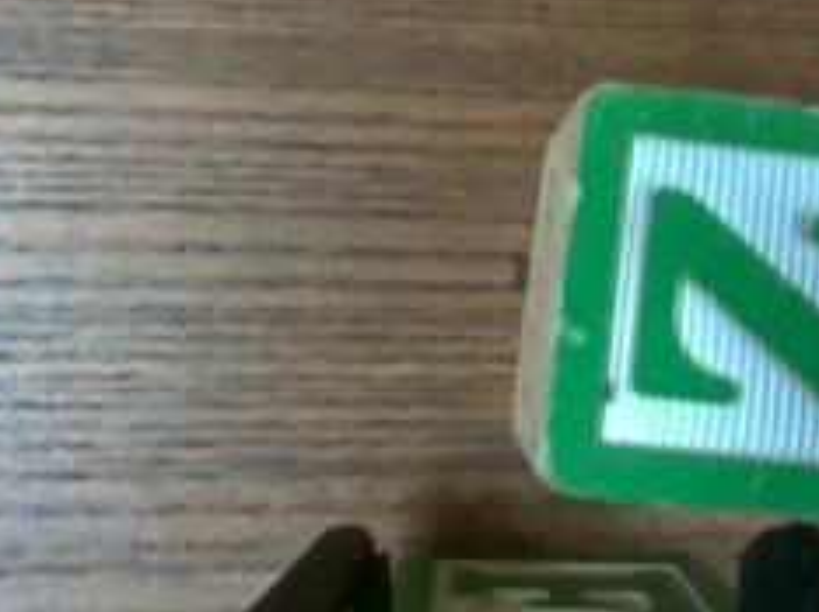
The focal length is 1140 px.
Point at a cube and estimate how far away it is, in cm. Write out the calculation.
Pixel: (743, 246)
Endpoints: (720, 507), (761, 103)
Span in the image = sqrt((761 - 720)^2 + (507 - 103)^2) = 406 px
True span: about 3.0 cm
Distance = focal length * true span / span in the image = 1140 * 3.0 / 406 = 8.4 cm
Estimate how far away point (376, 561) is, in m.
0.092
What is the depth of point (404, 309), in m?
0.114
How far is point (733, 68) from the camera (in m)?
0.120
